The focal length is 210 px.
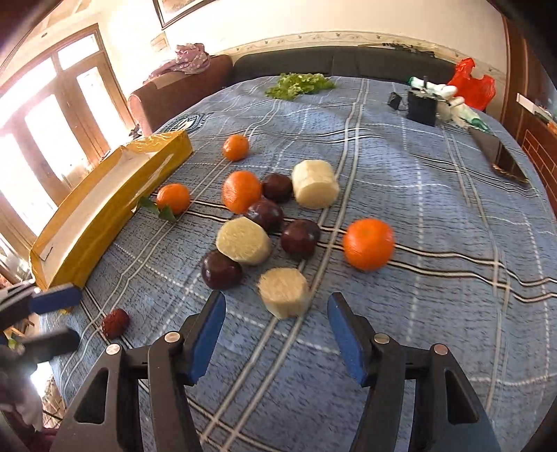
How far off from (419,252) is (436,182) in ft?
0.25

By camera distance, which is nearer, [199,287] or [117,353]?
[117,353]

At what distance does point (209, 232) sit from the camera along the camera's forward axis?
0.621ft

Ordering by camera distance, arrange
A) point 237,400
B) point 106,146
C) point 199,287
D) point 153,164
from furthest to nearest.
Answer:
point 106,146 → point 153,164 → point 199,287 → point 237,400

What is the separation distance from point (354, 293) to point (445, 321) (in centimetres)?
6.9

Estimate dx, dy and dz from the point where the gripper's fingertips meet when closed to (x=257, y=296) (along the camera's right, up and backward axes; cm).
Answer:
(-1.4, -0.2, -1.4)

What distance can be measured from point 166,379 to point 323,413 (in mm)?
86

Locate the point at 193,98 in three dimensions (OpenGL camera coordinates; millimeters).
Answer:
(-607, 1053, -1245)

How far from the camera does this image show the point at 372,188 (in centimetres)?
18.6

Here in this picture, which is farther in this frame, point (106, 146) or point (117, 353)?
point (106, 146)

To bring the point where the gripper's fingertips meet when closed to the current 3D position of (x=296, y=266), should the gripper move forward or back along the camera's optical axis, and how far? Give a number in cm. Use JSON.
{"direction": "forward", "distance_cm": 2.3}

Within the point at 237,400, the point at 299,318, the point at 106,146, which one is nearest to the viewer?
the point at 237,400

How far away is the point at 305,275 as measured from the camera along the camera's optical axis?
0.15m

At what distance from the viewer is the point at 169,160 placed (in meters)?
0.27

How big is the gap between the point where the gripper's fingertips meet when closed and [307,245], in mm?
41

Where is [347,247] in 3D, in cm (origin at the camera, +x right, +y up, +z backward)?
(4.6, -0.5, -13.1)

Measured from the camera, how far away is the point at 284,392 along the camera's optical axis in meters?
0.10

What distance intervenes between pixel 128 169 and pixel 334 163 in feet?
1.26

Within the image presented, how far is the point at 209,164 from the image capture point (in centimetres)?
27.0

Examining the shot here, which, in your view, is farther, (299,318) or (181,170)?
(181,170)

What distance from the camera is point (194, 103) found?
128.0 cm

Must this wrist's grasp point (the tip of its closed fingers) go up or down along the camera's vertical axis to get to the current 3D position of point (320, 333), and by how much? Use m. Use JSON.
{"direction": "down", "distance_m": 0.020}

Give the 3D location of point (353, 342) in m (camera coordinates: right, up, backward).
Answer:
(0.031, -0.041, -0.074)

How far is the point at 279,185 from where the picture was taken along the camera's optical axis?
0.602 ft

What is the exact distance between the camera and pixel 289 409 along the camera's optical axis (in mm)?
91

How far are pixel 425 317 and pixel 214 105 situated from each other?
2.016 feet

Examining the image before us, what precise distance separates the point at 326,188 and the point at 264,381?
0.14 meters
